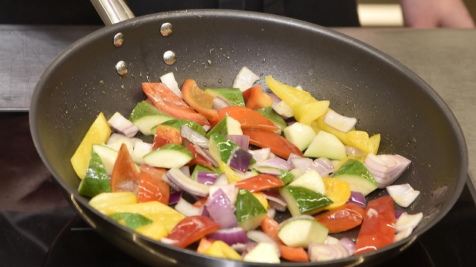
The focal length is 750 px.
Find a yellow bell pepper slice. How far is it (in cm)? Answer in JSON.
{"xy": [87, 142], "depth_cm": 50.5}
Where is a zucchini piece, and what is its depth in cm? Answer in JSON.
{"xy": [303, 200], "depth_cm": 47.6}
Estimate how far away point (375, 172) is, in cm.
51.9
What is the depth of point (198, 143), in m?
0.518
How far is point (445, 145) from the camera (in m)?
0.505
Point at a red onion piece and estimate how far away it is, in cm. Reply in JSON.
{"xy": [187, 183], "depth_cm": 47.9}
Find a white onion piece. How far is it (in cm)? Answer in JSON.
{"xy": [386, 167], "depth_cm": 51.6}
